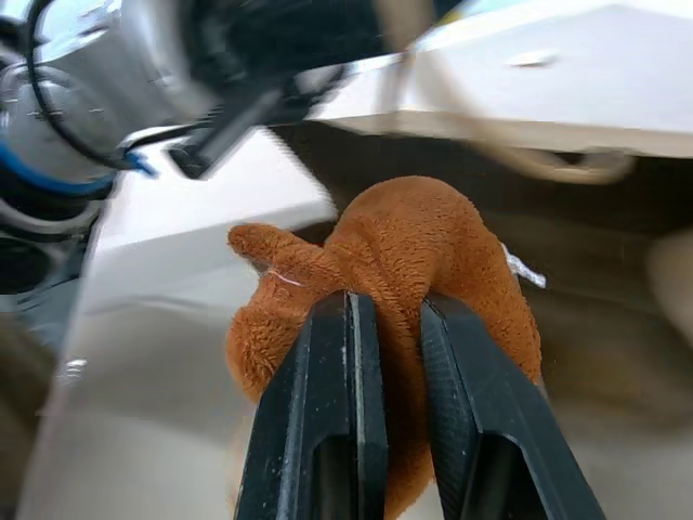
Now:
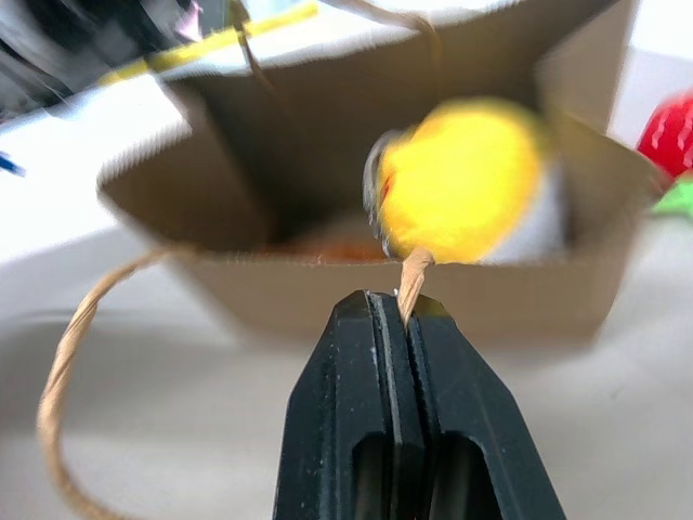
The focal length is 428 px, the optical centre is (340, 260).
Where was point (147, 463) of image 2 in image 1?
[220, 476]
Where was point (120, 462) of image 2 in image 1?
[195, 469]
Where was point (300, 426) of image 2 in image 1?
on the gripper
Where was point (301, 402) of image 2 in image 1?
on the gripper
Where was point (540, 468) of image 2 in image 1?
on the gripper
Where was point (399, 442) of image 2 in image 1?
on the gripper
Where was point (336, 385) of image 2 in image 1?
on the gripper
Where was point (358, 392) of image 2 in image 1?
on the gripper
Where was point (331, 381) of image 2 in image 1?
on the gripper
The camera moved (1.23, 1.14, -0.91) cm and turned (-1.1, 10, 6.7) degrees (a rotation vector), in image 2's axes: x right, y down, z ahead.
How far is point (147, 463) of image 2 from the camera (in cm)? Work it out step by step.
Match in image 1: (220, 476)
Lens distortion: small
Without the rotation = (220, 476) rotated by (1.1, -10, -6.7) degrees = (164, 496)
Disparity in y = 496 - 463 = 33 px
Pixels from centre = 496 - 260 = 236 px
Depth = (focal length * move down - pixels from centre * move ahead) / disparity = (428 * 1.14 - 236 * (-0.91)) / 33 = (487.92 - (-214.76)) / 33 = 702.68 / 33 = 21.3 cm
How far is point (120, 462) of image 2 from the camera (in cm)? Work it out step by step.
Match in image 1: (195, 469)
Lens distortion: small
Without the rotation = (195, 469) rotated by (1.1, -10, -6.7) degrees = (135, 495)
Disparity in y = 495 - 462 = 33 px
Pixels from centre = 495 - 260 = 235 px
Depth = (focal length * move down - pixels from centre * move ahead) / disparity = (428 * 1.14 - 235 * (-0.91)) / 33 = (487.92 - (-213.85)) / 33 = 701.77 / 33 = 21.3 cm
